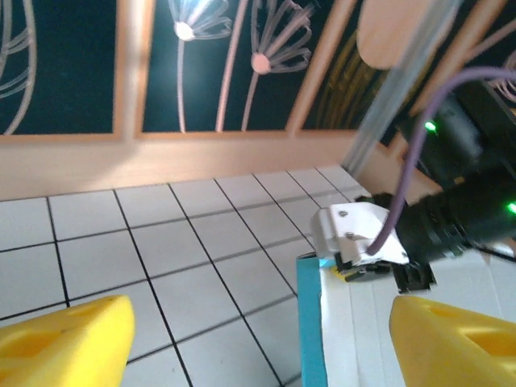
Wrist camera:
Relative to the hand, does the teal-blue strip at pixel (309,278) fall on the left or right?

right

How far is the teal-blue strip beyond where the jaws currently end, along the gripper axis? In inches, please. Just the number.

6.5

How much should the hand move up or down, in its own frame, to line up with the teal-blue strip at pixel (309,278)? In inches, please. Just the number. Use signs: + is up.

-5.2

